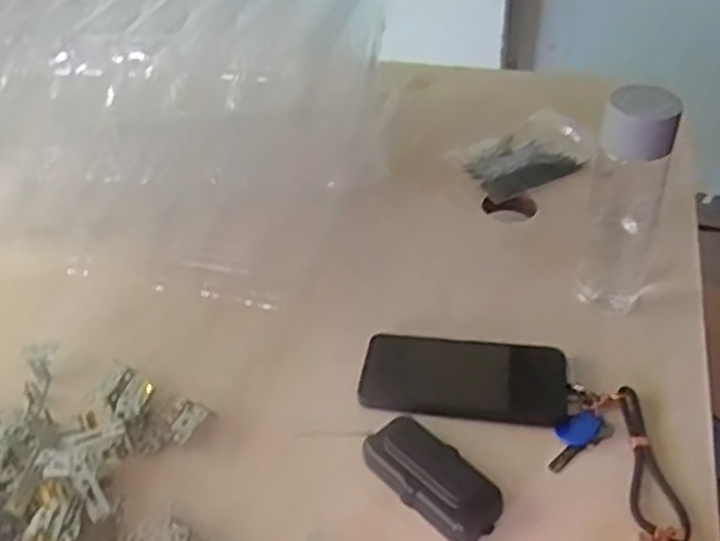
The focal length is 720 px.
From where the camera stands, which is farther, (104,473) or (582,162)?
(582,162)

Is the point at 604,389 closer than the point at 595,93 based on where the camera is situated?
Yes

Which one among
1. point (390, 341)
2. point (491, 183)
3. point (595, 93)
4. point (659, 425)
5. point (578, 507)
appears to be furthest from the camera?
point (595, 93)

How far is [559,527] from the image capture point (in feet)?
1.645

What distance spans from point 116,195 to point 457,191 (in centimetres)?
37.6

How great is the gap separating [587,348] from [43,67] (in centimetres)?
53.8

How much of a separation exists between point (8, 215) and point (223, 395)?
0.815 ft

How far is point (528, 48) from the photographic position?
87.76 inches

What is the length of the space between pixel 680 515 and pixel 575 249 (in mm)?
337

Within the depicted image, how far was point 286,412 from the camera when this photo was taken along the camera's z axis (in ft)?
1.898

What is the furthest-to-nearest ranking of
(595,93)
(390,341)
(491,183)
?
(595,93) > (491,183) > (390,341)

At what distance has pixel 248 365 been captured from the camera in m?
0.607

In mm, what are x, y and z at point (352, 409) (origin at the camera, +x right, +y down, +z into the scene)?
(-6, 113, 588)

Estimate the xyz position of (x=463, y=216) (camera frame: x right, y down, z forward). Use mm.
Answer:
(111, -57, 772)

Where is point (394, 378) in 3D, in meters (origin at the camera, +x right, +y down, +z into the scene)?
(0.029, 0.092, 0.616)

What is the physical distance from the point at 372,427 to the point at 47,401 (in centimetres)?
28.7

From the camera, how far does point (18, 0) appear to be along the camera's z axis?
79.0cm

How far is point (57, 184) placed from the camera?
2.057 feet

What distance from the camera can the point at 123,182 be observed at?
618 mm

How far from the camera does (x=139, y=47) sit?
2.029ft

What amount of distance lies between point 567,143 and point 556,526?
1.702ft

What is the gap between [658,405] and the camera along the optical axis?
0.578 m

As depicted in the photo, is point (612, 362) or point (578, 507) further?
point (612, 362)
